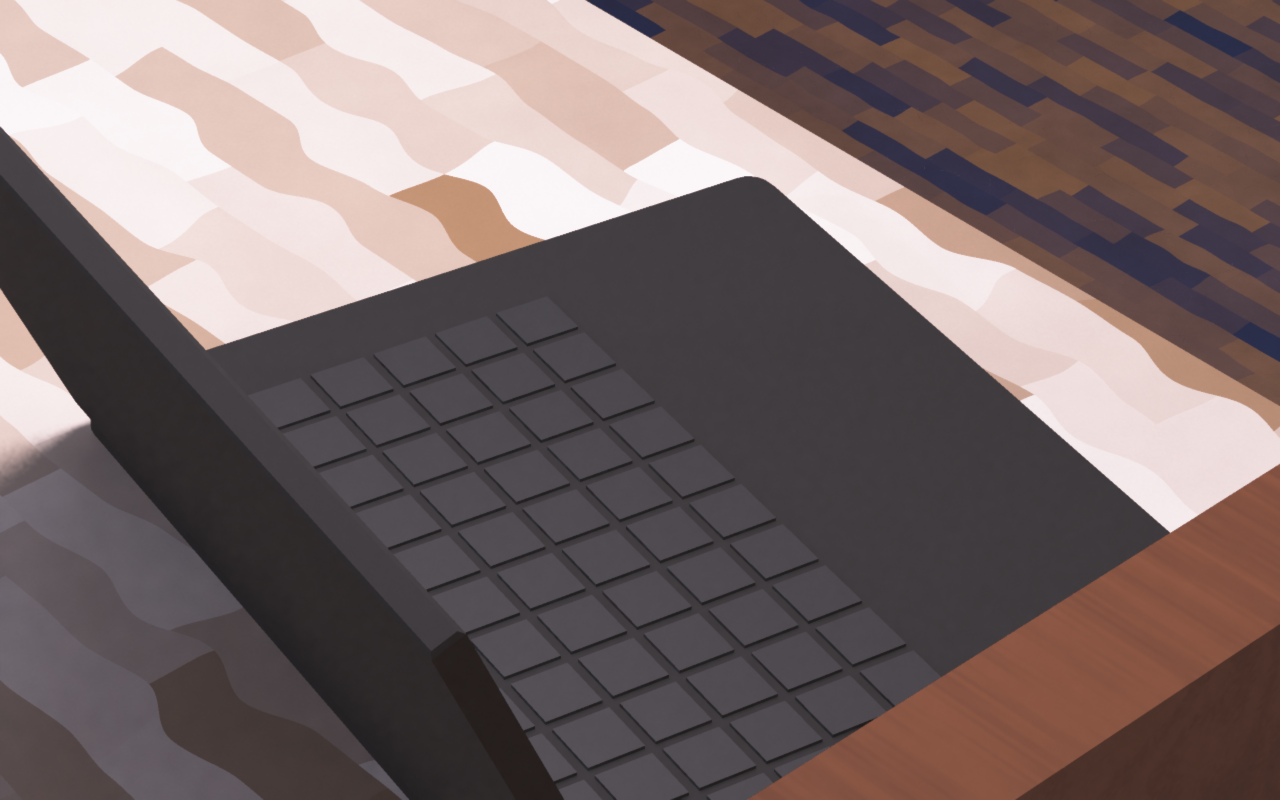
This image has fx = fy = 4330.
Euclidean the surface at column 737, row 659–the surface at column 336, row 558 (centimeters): 25.7
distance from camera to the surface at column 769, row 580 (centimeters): 108.0
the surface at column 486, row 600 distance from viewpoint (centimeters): 106.7
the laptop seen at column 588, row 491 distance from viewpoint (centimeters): 110.6
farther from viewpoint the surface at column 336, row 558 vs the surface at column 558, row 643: surface at column 558, row 643
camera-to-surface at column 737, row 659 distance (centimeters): 105.3
